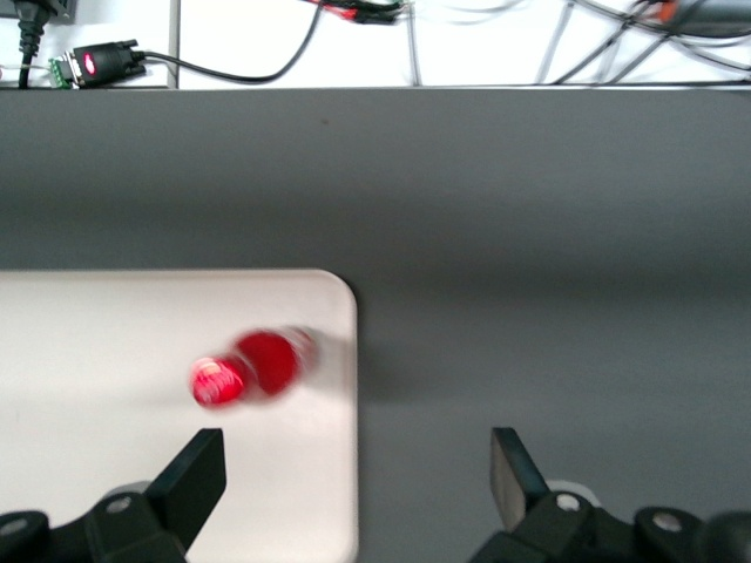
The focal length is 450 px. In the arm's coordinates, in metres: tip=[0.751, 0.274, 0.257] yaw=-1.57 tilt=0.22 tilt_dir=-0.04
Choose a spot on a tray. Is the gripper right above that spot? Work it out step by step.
Tray: at (117, 353)
Going straight down, the gripper lands at: (370, 367)
Offset right in the picture ≈ -0.233 m
Offset up in the picture ≈ 0.017 m
Picture right, in the arm's axes = (cos(yaw), sin(yaw)) = (cos(-1.57), sin(-1.57)) = (0.001, -1.000)
Picture up, in the arm's axes = (-sin(yaw), cos(yaw)) = (1.000, 0.001)
Move = offset right × picture right + offset up × picture up = -0.233 × (0.001, -1.000) + 0.017 × (1.000, 0.001) = (0.017, 0.233) m
Goal = tip + move = (0.751, 0.274) + (0.017, 0.233) = (0.768, 0.507) m
Length of the move = √(0.017² + 0.233²) = 0.234 m
Lined up (within 0.02 m)? 0.234 ≥ 0.02, so no
